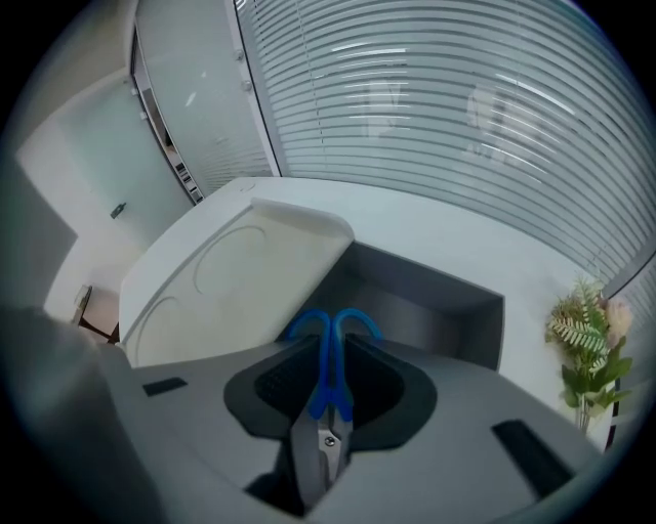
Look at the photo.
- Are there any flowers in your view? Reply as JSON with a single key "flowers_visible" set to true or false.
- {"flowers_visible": true}
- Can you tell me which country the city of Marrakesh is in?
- Marrakesh is in Morocco.
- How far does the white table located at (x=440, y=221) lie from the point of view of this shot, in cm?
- 20.8 centimeters
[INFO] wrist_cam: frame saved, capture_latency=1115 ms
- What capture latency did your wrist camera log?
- The logged capture latency was 1115 ms.
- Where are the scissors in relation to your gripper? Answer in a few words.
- Between the gripper's jaws.
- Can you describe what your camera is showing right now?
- A gripper holds a pair of blue-handled scissors over a white surface with a grey open container, a pale tray-like piece and some flowers, in front of windows with blinds.
